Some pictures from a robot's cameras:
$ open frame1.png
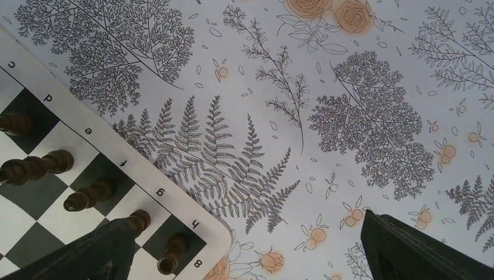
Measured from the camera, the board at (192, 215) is 202 millimeters away.
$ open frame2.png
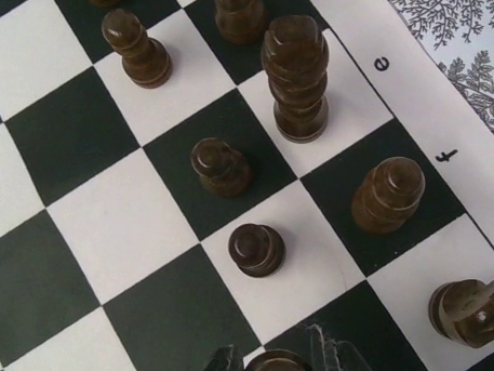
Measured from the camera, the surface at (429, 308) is 130 millimeters away.
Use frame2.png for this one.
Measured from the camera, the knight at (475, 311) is 98 millimeters away.
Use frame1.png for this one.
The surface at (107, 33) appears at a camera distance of 192 millimeters.
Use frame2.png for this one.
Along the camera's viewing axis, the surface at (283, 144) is 150 millimeters out.
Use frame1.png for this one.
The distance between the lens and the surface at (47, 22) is 189 millimeters.
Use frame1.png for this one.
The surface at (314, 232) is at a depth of 209 millimeters.
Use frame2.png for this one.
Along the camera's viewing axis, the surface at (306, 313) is 138 millimeters out.
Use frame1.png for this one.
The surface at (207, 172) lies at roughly 202 millimeters from the camera.
